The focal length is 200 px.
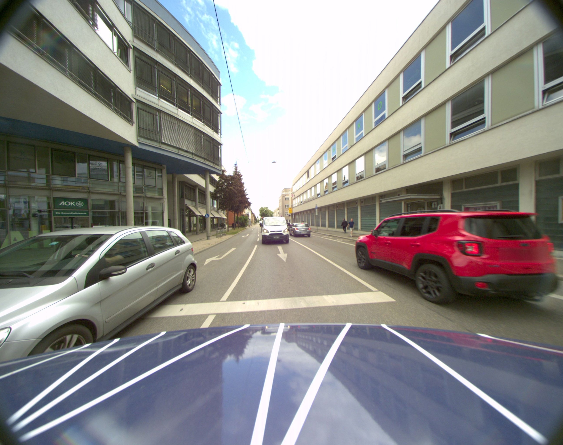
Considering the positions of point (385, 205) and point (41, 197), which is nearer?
point (41, 197)

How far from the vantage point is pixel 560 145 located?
21.0 ft

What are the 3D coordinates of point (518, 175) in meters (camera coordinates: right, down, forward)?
(9.81, -2.06, 8.22)

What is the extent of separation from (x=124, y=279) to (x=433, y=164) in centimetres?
1412

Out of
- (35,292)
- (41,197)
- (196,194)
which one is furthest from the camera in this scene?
(196,194)

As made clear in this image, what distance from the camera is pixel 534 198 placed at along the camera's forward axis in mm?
7726

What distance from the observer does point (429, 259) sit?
11.5 feet

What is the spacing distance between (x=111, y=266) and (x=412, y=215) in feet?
54.9

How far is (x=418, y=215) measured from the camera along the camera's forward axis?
45.4ft

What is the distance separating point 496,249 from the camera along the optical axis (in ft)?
8.62

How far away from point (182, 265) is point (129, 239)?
4.56ft

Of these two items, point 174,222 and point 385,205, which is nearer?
point 385,205

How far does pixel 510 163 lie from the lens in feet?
25.2

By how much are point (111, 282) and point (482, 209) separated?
14262 millimetres

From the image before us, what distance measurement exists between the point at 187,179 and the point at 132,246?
2321 cm

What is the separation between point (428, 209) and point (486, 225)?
14.3 m

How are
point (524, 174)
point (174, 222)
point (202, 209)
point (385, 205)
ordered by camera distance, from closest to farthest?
point (524, 174)
point (385, 205)
point (174, 222)
point (202, 209)

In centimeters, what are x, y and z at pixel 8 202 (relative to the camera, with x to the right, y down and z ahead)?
(-1552, -126, 1121)

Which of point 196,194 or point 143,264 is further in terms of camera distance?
point 196,194

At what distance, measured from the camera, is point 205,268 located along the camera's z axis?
7.63 metres

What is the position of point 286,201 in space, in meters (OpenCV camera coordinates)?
(1.43, -8.39, 73.00)

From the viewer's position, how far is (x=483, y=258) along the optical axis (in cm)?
272

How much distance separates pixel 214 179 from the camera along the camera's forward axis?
1411 inches
